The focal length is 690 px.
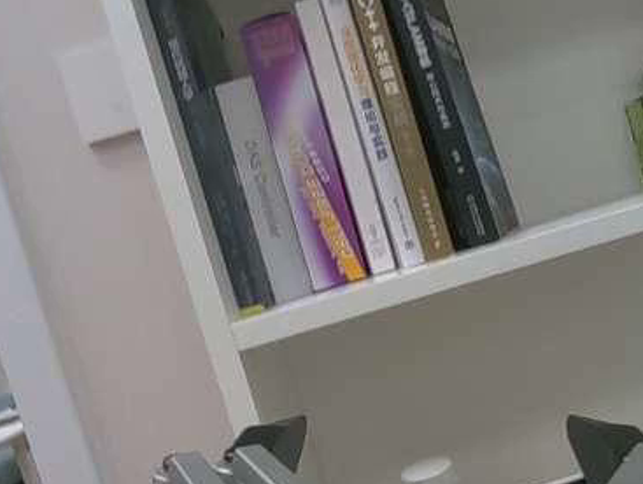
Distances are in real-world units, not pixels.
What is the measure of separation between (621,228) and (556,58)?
0.30m

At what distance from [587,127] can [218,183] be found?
15.33 inches

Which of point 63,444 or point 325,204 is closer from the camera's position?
point 325,204

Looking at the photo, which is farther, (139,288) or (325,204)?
(139,288)

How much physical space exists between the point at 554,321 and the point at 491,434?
0.13m

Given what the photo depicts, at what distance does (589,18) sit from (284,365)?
458mm

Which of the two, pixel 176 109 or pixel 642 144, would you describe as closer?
pixel 176 109

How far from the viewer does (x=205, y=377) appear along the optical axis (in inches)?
27.41

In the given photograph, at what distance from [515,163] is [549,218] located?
64 millimetres

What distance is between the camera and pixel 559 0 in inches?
26.73

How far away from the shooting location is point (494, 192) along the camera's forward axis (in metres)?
0.56

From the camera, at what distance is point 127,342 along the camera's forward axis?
0.70 meters

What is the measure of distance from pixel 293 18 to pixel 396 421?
39.5cm

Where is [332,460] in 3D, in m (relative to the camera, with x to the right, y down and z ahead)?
(0.011, 0.219, 0.685)

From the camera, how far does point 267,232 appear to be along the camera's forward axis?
1.722 feet

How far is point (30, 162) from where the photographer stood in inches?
27.68

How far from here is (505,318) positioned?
0.68m

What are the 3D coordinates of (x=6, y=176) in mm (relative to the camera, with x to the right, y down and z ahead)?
(-300, -62, 703)

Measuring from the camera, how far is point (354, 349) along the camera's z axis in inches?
26.96

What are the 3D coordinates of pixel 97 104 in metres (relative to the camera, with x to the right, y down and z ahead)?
(-0.212, -0.131, 0.695)

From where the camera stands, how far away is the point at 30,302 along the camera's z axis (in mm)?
693
